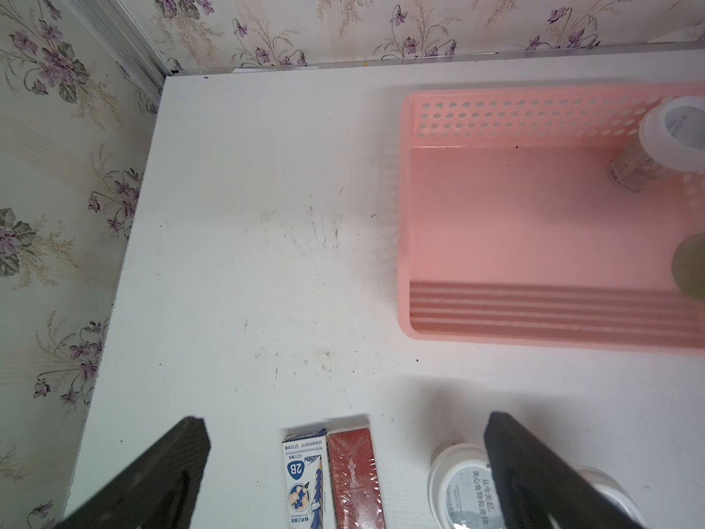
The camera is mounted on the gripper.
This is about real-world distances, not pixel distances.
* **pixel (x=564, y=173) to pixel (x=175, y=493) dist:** 46.3cm
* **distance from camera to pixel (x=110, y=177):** 43.9cm
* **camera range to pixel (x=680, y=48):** 41.2cm
